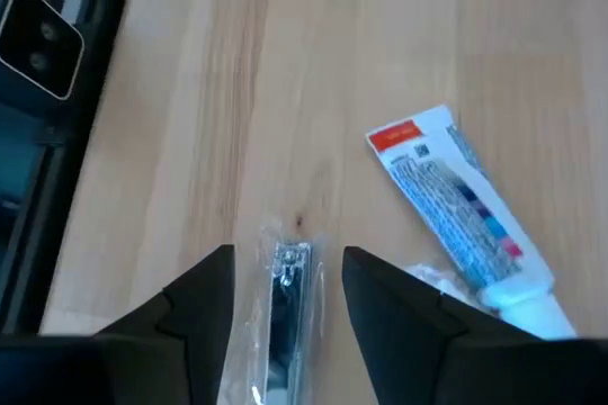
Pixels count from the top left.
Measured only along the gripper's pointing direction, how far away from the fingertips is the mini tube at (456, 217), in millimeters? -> The mini tube at (456, 217) is 30 millimeters ahead.
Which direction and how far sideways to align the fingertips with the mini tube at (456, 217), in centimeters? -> Roughly 6.4 centimeters right for the mini tube at (456, 217).
